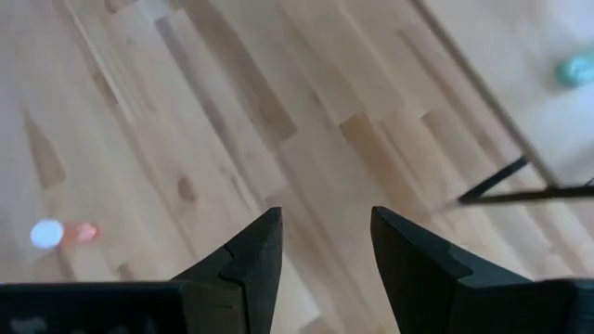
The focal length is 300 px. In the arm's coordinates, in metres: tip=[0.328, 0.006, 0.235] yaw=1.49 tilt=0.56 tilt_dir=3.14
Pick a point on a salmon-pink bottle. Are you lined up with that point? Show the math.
Salmon-pink bottle: pixel (54, 233)
Spot straight below the gripper: (322, 223)
Error right in the picture: about -0.263 m
Error up in the picture: about -0.011 m
Picture right, in the arm's axes = (cos(yaw), sin(yaw)) = (cos(1.49), sin(1.49)) = (0.081, 0.997)
Picture up, in the arm's axes = (-sin(yaw), cos(yaw)) = (-0.997, 0.081)
Move = error right * picture right + error up * picture up = -0.263 * (0.081, 0.997) + (-0.011) * (-0.997, 0.081) = (-0.010, -0.263) m
New position = tip + move = (0.328, 0.006) + (-0.010, -0.263) = (0.318, -0.257) m
Distance to move = sqrt((-0.010)^2 + (-0.263)^2) = 0.263 m
Lined up (within 0.02 m)? 0.263 >= 0.02, so no
